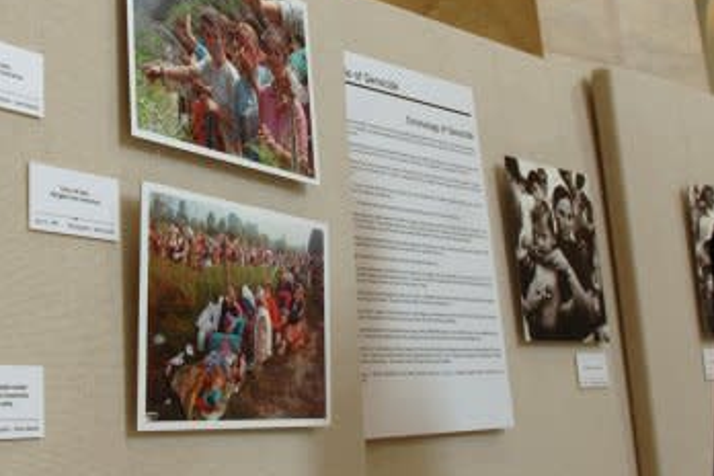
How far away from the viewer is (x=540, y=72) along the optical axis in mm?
4475

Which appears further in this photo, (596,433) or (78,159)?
(596,433)

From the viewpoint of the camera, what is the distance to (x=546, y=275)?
4.15m

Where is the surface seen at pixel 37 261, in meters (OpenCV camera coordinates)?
(-0.56, 0.04, 2.24)

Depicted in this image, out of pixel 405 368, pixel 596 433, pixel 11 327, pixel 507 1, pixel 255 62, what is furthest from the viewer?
pixel 507 1

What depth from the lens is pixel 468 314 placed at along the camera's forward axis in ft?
12.5

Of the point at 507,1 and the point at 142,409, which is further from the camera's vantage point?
the point at 507,1

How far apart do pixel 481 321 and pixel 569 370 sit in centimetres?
51

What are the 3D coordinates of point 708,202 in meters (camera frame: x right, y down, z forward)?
(1.28, -0.14, 4.92)

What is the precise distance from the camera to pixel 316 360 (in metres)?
2.86

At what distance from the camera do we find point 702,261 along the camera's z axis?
15.7 ft

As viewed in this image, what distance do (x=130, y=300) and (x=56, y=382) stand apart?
10.0 inches

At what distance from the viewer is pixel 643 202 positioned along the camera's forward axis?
463 centimetres

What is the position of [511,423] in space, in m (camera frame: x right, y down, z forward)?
(0.44, 0.53, 3.84)

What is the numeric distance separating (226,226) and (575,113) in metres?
2.22

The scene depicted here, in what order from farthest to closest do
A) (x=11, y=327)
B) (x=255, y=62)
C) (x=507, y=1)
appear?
(x=507, y=1), (x=255, y=62), (x=11, y=327)

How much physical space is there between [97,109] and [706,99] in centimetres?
336

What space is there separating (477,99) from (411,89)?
393mm

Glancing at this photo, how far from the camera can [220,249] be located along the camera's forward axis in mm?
2609

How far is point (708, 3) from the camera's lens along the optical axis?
47.2 feet

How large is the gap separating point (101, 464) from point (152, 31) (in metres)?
0.86

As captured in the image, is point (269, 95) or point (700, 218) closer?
point (269, 95)

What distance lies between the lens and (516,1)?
551 cm
